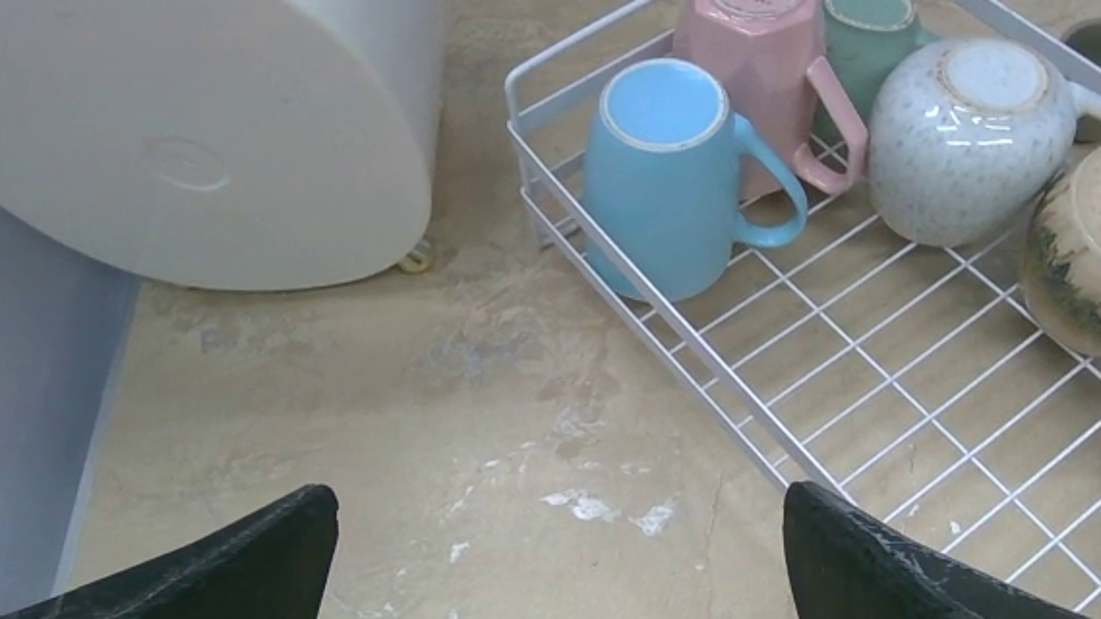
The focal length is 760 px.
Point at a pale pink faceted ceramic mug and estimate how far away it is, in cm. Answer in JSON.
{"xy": [751, 20], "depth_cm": 34.8}
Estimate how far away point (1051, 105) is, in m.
0.350
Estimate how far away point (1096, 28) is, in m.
0.478
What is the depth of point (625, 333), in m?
0.455
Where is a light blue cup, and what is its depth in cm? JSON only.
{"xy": [664, 146], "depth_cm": 32.6}
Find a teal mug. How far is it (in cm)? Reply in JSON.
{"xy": [875, 29], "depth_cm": 41.0}
